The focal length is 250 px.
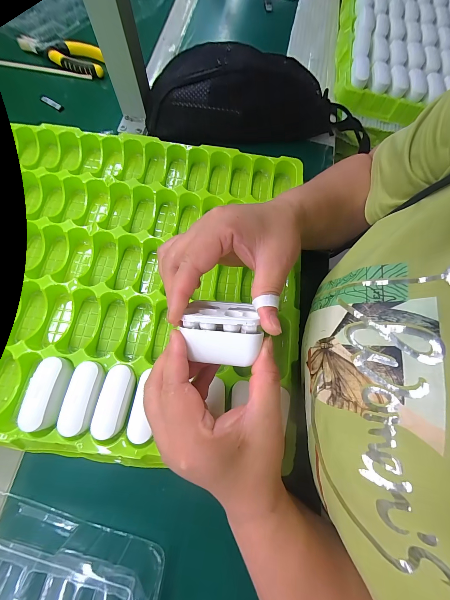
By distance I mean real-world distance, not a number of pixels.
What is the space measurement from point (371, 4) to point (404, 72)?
0.165 metres

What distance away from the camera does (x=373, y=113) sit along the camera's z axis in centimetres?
42.4

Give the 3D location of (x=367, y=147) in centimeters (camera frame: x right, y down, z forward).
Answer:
(24.5, -26.2, 42.7)

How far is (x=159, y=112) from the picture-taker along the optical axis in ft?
1.143

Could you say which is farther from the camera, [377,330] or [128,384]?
[128,384]

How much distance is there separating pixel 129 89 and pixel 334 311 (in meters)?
0.414

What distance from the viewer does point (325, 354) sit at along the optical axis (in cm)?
20.9

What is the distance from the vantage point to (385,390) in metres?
0.177

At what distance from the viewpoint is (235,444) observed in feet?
0.528

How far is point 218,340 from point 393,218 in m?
0.181

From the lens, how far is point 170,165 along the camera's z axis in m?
0.364

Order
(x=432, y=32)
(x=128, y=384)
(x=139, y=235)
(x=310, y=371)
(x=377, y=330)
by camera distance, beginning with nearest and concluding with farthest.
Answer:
(x=377, y=330) → (x=310, y=371) → (x=128, y=384) → (x=139, y=235) → (x=432, y=32)

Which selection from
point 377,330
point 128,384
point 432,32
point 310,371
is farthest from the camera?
point 432,32

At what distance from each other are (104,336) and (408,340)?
0.956 ft

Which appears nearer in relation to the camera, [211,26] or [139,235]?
[139,235]

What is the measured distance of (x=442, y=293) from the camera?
164mm

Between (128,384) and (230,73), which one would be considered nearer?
(128,384)

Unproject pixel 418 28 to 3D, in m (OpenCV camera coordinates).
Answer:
(0.356, -0.500, 0.459)

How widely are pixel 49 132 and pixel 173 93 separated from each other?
18.4 cm

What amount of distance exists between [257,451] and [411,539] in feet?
0.285

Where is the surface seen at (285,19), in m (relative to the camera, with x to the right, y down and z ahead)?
(0.132, -0.605, 0.538)

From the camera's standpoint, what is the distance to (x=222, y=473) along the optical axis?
0.154 m

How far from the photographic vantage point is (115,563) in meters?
0.206
